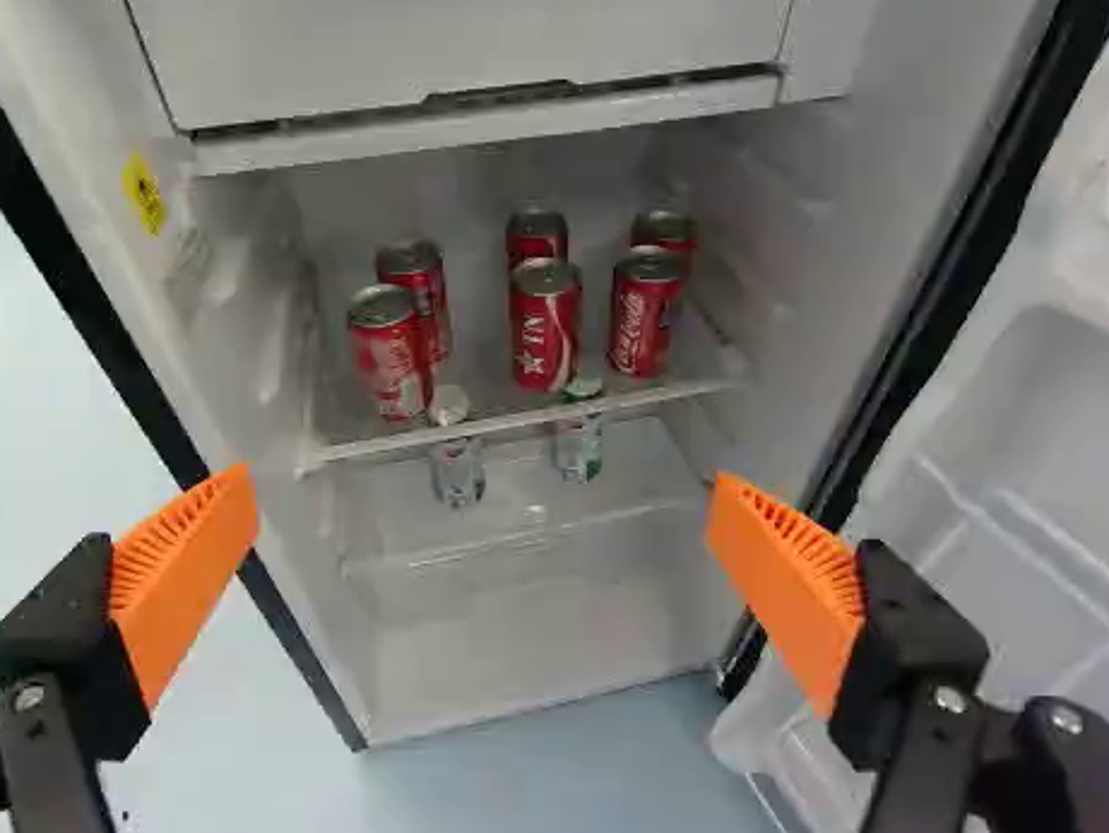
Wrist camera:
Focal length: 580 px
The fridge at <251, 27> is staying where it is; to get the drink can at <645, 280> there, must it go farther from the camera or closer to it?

closer

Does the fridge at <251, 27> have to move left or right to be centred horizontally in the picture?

right

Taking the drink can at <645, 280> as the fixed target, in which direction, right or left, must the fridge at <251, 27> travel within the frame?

right

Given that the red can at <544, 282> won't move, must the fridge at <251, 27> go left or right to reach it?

right

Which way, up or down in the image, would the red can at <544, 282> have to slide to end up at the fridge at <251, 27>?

up

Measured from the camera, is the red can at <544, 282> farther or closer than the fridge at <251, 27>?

farther

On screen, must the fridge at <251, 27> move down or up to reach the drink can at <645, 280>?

down

